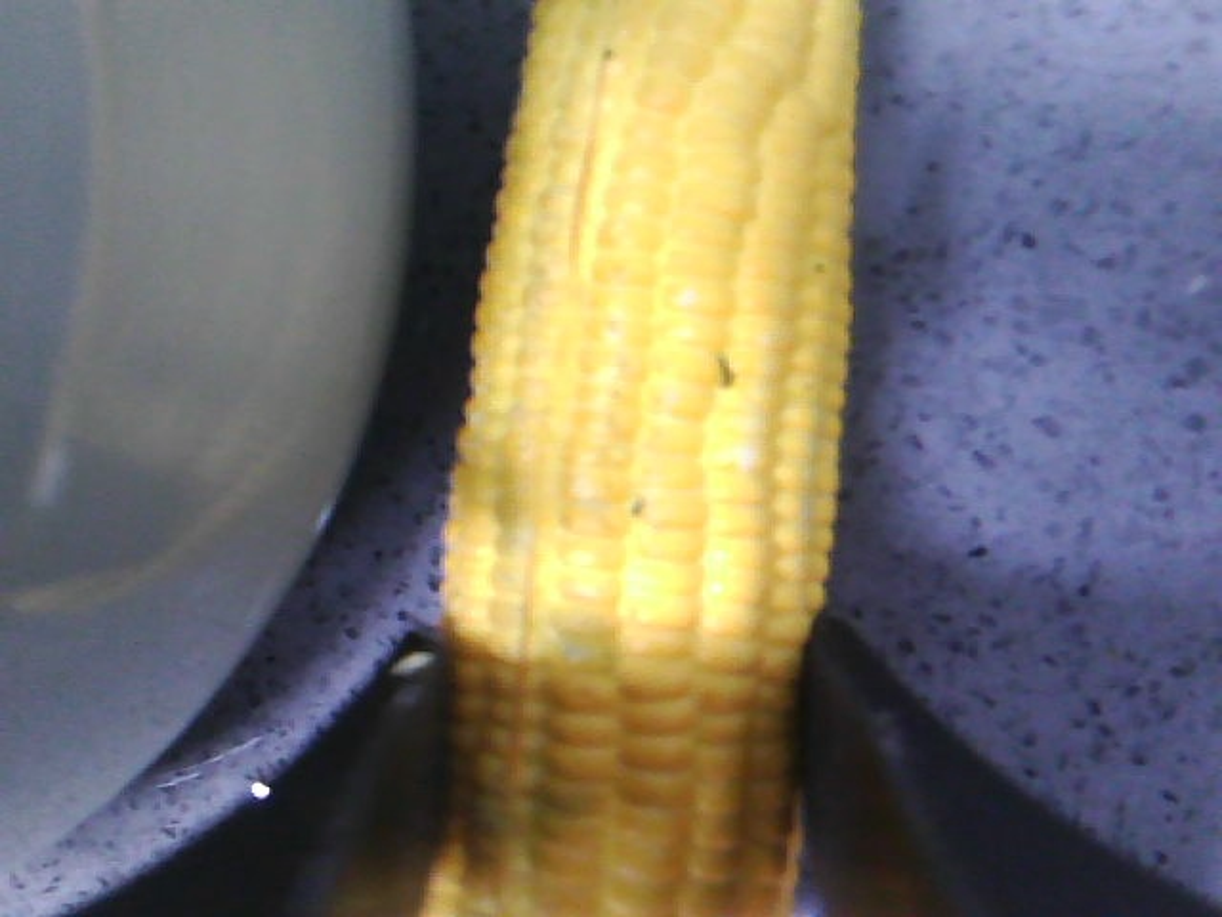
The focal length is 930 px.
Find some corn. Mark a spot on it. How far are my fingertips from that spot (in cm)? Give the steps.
Where the fingertips would meet: pixel (623, 692), depth ~ 11.7 cm
Corn: pixel (650, 383), depth ~ 9.8 cm
Forward = object depth - fingertip depth = 9.8 - 11.7 = -1.9 cm
Right of the fingertips ~ 0.3 cm
Down from the fingertips ~ -3.8 cm
Distance = sqrt(forward**2 + right**2 + down**2) = sqrt((-1.9)**2 + 0.3**2 + (-3.8)**2) = 4.3 cm
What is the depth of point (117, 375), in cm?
8.5
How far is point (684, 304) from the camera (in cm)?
9.9
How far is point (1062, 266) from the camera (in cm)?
14.0
